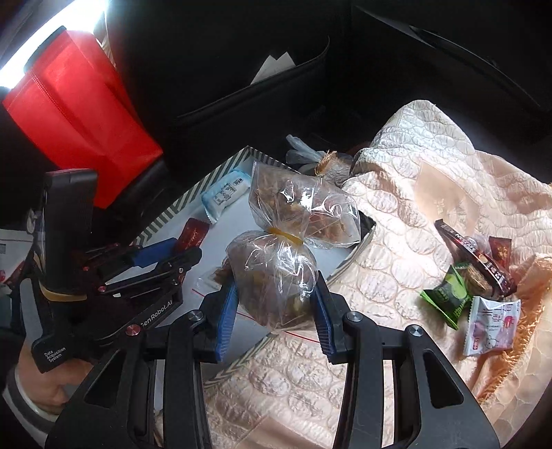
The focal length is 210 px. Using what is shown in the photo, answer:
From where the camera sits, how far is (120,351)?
5.2 centimetres

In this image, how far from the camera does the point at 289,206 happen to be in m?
0.109

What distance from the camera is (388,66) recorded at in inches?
15.05

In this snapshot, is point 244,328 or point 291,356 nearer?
point 291,356

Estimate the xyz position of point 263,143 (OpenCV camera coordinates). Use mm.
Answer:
(-20, -170, 416)

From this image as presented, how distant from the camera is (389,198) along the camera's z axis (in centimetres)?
23.8

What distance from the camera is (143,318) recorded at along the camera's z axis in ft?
0.321

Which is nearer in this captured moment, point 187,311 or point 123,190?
point 187,311

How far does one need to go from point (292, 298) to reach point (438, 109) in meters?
0.460

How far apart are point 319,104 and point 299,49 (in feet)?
0.735

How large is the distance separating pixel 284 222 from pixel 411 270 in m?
0.166

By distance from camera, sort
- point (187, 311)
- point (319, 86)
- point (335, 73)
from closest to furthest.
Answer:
1. point (187, 311)
2. point (319, 86)
3. point (335, 73)

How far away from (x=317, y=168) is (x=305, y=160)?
0.106 ft

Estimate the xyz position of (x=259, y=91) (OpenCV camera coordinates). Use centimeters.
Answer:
(-2.4, -22.9, 30.9)

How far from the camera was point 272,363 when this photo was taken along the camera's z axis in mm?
173

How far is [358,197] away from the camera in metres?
0.249

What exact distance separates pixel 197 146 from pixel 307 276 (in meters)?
0.298

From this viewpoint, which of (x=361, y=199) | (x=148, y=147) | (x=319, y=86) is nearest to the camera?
(x=361, y=199)

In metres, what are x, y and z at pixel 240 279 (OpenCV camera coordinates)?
(-0.017, 0.028, 0.107)

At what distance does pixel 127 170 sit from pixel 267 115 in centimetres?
26.7

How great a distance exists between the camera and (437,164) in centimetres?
24.1

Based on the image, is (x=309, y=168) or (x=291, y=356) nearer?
(x=291, y=356)

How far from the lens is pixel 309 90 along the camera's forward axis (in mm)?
396
